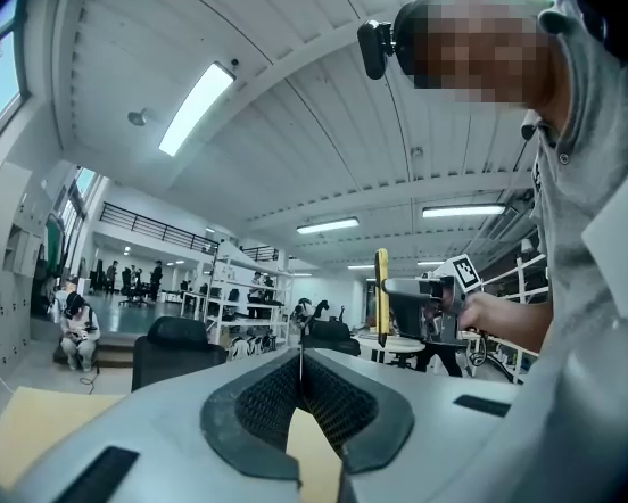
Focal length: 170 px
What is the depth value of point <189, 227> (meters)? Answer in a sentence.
From where the picture was taken, point <189, 227> is about 5.158 m away.
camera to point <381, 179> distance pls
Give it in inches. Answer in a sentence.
The z-distance from the camera to point <381, 179> is 90.1 in.
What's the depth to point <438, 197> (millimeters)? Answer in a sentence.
Relative to the camera, point <438, 197> sits at a depth of 2430 mm.
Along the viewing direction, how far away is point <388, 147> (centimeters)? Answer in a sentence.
The camera sees point <388, 147> at a depth of 176.0 cm.
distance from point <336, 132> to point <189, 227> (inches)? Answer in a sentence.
The 3D distance between point <336, 132> and point <189, 227> comes to 227.6 in.
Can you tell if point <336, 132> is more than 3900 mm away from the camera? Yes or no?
no
